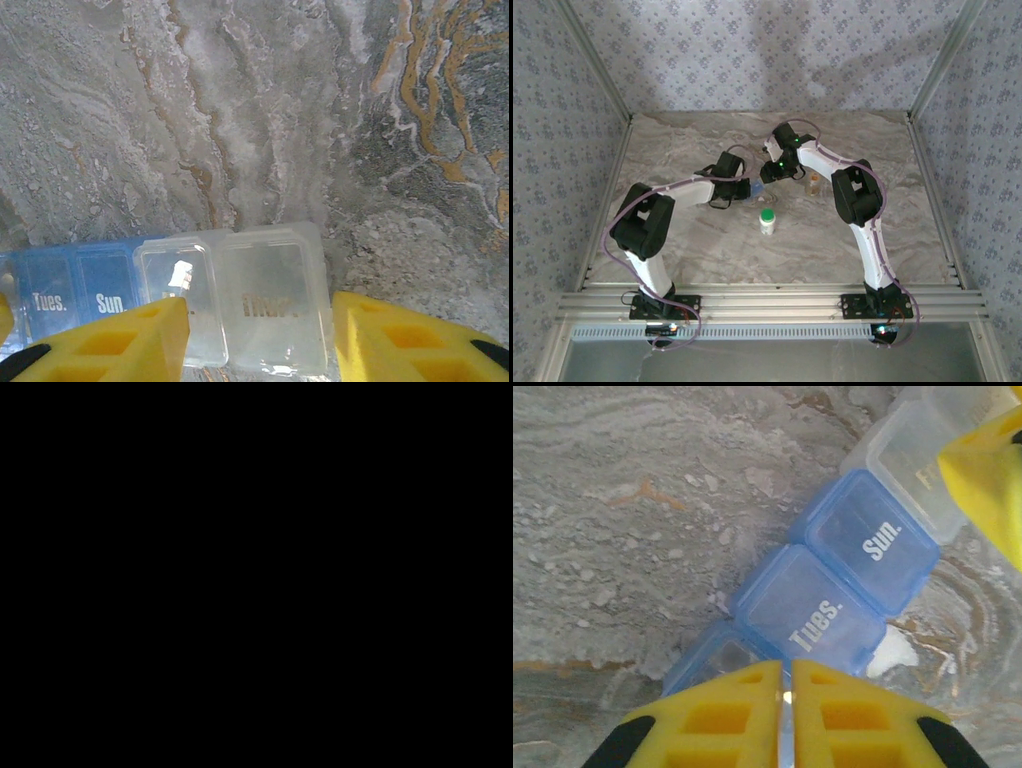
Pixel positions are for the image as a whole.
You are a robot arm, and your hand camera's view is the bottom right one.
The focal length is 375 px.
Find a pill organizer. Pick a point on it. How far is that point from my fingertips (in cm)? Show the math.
Where the fingertips would meet: pixel (785, 680), depth ~ 9.3 cm
Pill organizer: pixel (852, 568), depth ~ 10.5 cm
Forward = object depth - fingertip depth = 10.5 - 9.3 = 1.2 cm
Right of the fingertips ~ 1.9 cm
Down from the fingertips ~ -2.7 cm
Straight-line distance = sqrt(forward**2 + right**2 + down**2) = sqrt(1.2**2 + 1.9**2 + (-2.7)**2) = 3.5 cm
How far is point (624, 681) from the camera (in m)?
0.11
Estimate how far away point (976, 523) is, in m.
0.10
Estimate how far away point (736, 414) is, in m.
0.12
